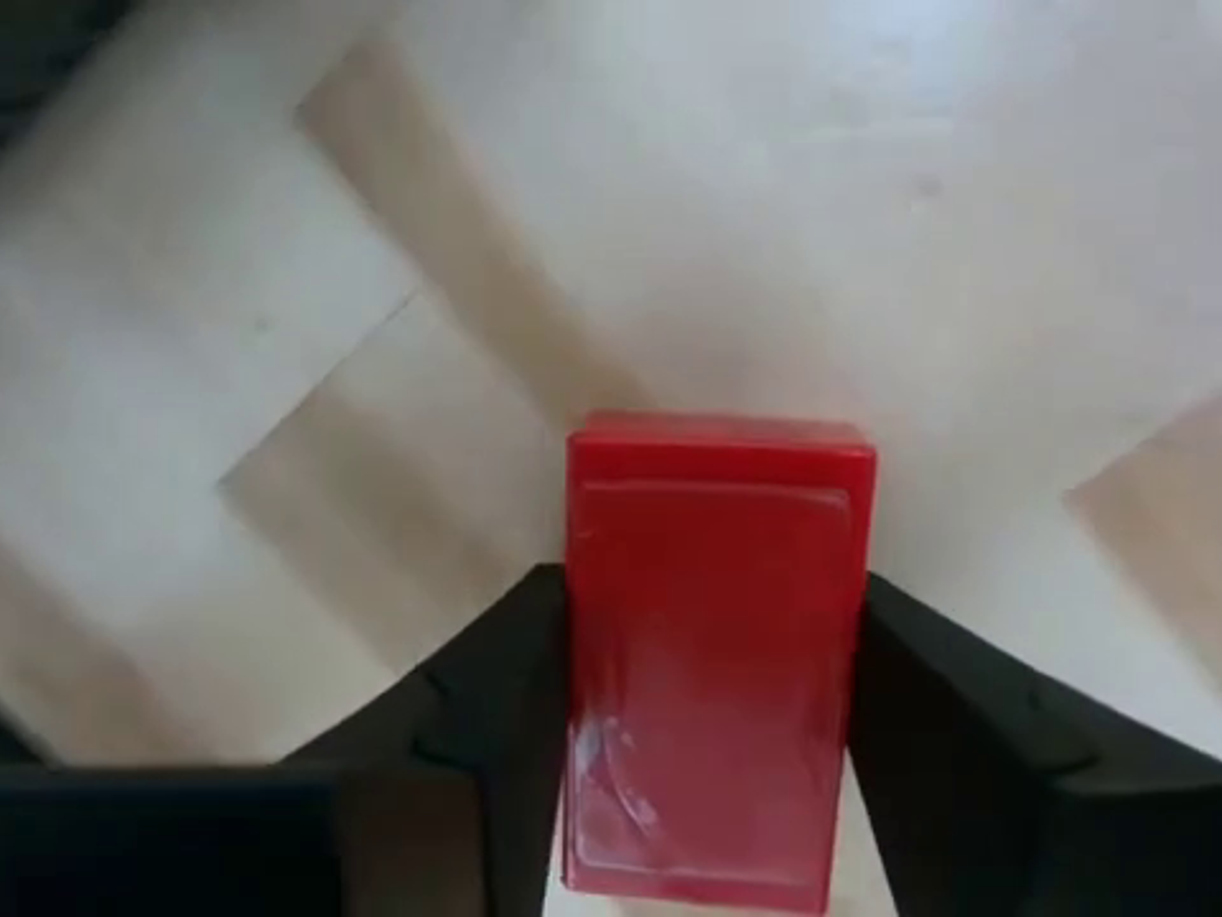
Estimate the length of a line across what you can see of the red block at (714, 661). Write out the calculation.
True size ≈ 3.0 cm
Opposite edges: (572, 652), (851, 671)
Apparent size = sqrt((851 - 572)^2 + (671 - 652)^2) = 280 px
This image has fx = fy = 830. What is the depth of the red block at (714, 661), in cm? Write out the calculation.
Distance from the camera = focal length * true size / apparent size = 830 * 3.0 / 280 = 8.9 cm
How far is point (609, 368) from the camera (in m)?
0.10
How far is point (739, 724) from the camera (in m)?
0.09
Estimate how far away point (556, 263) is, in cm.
10.0
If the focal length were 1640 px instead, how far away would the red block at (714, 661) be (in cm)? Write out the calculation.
Distance from the camera = focal length * true size / apparent size = 1640 * 3.0 / 280 = 17.6 cm
